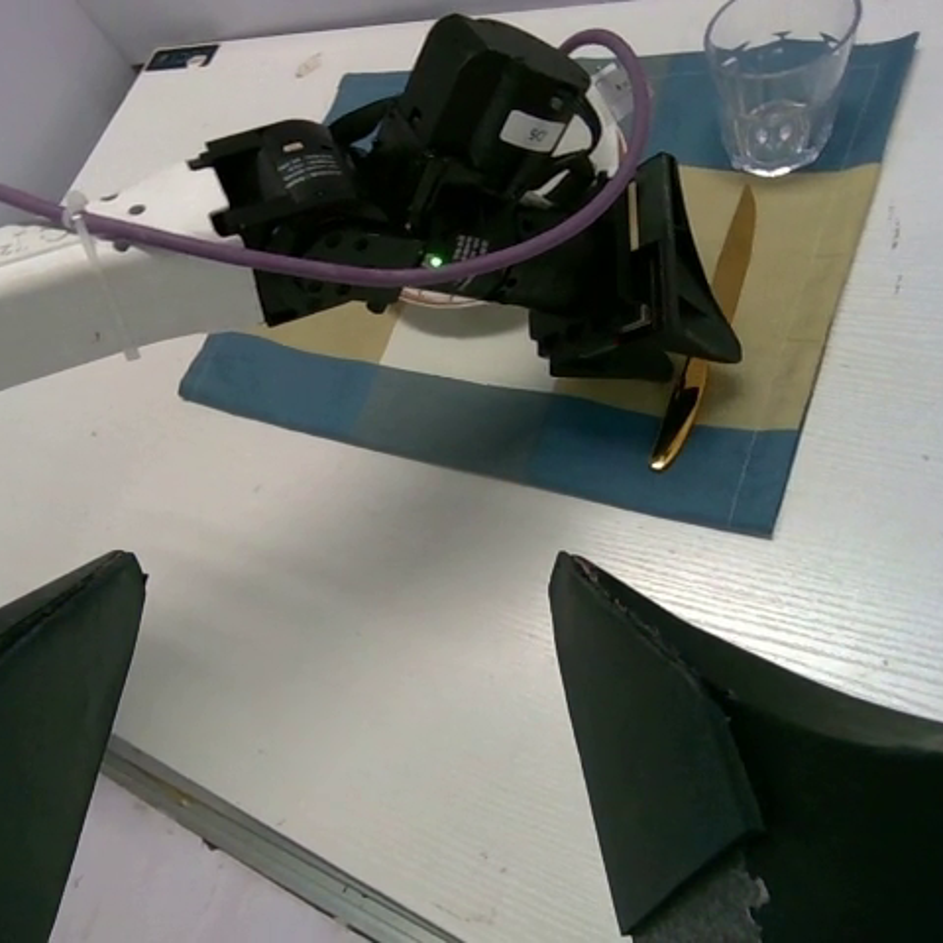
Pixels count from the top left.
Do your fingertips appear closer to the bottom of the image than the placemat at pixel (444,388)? yes
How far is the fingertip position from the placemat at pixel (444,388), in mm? 410 mm
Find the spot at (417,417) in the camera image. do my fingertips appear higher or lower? lower
